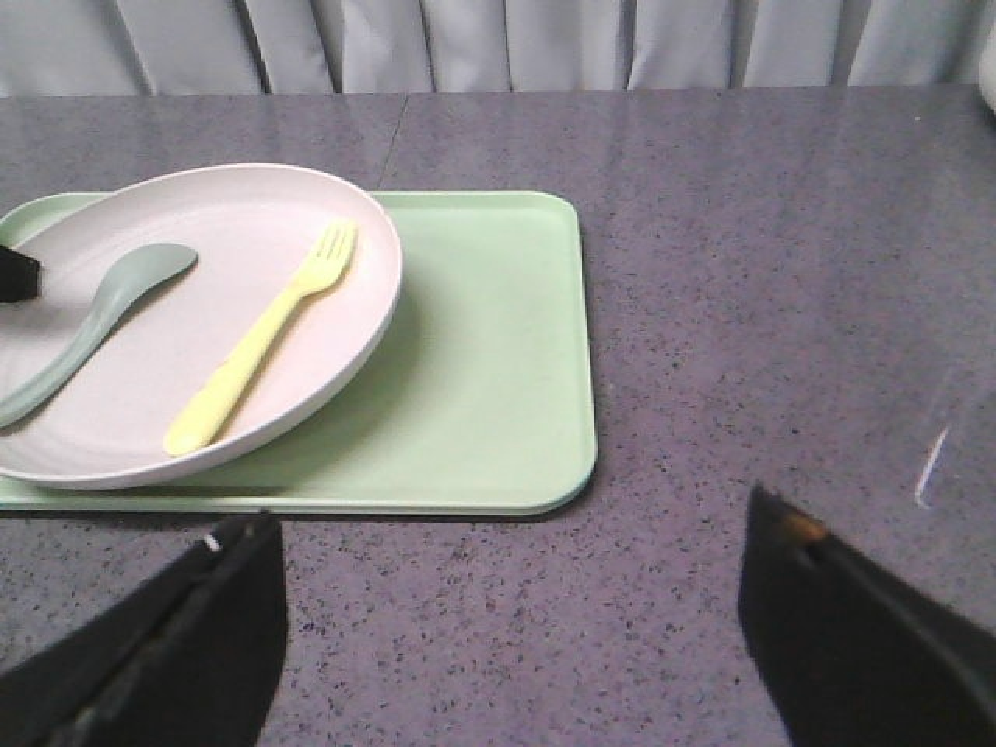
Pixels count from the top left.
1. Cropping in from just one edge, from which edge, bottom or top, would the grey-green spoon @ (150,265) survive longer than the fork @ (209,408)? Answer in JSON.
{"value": "bottom"}
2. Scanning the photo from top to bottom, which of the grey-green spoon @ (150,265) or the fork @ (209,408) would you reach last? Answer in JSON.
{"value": "the fork"}
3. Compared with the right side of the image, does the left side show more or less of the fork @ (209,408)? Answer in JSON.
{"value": "more"}
